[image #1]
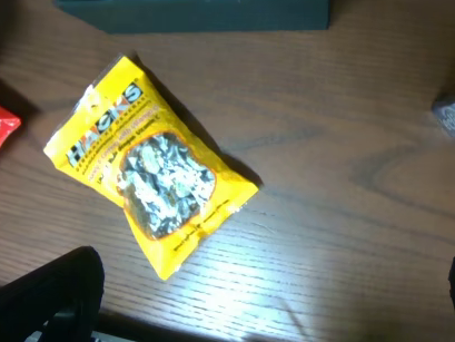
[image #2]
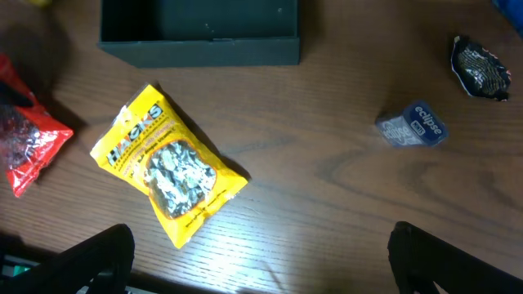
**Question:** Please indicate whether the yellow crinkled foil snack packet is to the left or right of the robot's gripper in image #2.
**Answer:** Left

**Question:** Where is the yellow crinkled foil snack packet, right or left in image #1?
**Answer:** Left

